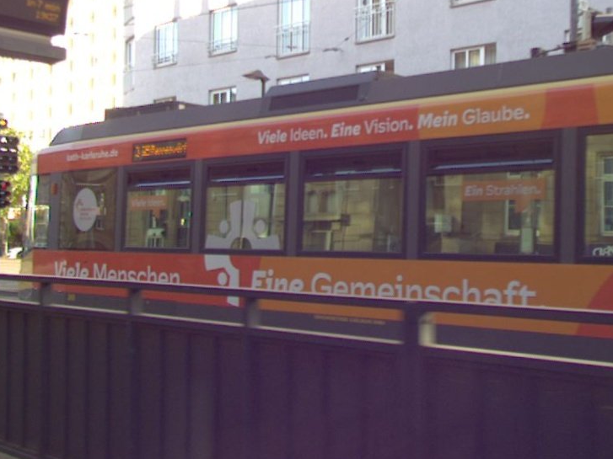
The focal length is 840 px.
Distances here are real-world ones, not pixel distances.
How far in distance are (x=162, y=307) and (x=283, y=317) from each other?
233 cm

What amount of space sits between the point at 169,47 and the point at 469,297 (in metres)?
25.1

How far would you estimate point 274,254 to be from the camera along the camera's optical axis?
10.4 meters

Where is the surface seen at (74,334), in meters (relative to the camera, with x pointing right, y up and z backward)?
(-3.46, -1.53, -12.68)

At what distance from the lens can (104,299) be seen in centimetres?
1286

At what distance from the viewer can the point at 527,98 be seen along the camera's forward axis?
8.22 meters

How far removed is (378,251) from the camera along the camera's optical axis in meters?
9.33

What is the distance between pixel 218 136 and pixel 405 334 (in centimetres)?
386

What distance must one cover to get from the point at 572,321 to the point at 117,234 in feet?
23.5

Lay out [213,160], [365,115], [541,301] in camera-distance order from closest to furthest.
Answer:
[541,301]
[365,115]
[213,160]

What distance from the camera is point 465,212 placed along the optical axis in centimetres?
869

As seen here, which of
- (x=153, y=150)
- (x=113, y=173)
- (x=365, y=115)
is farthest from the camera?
(x=113, y=173)

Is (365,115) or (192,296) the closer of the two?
(365,115)

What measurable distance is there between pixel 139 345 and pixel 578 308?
6072 mm

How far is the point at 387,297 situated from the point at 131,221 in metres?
4.75

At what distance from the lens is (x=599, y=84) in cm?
772

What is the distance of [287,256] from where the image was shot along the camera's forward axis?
10281 millimetres

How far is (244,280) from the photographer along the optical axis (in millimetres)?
10776

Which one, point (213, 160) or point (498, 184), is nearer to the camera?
point (498, 184)

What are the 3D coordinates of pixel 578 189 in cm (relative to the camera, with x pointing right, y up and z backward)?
(256, 37, -785)

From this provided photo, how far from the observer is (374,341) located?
9.37 metres

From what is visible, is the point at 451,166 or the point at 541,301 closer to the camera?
the point at 541,301

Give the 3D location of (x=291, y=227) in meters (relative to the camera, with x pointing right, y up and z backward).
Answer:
(-0.17, 0.03, -10.25)
